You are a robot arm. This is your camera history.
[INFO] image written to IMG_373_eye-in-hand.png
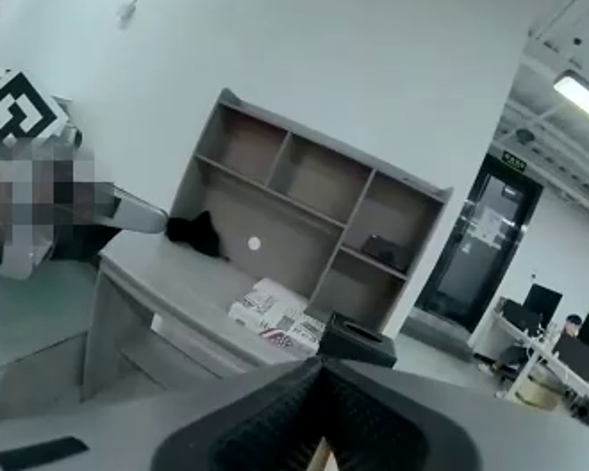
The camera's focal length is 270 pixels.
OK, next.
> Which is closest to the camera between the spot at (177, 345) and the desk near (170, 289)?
desk near (170, 289)
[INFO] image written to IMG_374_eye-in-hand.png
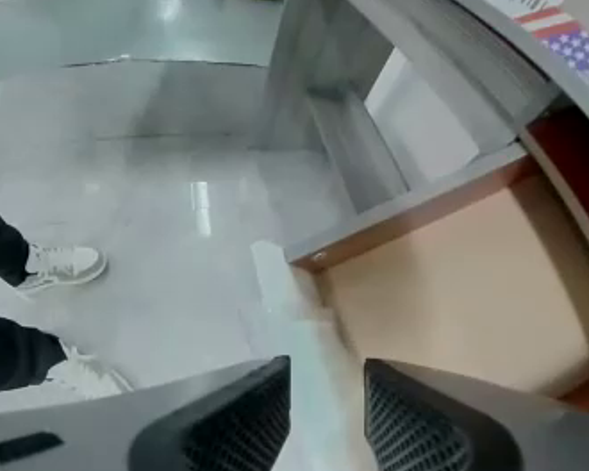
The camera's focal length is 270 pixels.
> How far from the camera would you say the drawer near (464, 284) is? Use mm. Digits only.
191
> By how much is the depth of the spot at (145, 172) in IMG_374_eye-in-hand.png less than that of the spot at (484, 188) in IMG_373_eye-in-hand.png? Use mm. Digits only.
2362
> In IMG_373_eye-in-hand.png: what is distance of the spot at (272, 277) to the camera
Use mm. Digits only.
1056
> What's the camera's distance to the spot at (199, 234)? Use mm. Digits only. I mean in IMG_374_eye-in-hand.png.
765
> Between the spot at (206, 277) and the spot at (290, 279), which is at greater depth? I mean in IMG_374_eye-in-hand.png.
spot at (206, 277)
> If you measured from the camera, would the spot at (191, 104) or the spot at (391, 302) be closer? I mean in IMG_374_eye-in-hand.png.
spot at (391, 302)
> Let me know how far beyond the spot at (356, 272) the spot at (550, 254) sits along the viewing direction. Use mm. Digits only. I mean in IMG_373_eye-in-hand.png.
1860
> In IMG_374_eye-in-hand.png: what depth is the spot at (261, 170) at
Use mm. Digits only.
923
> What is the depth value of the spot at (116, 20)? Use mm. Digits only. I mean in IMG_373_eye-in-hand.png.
1189
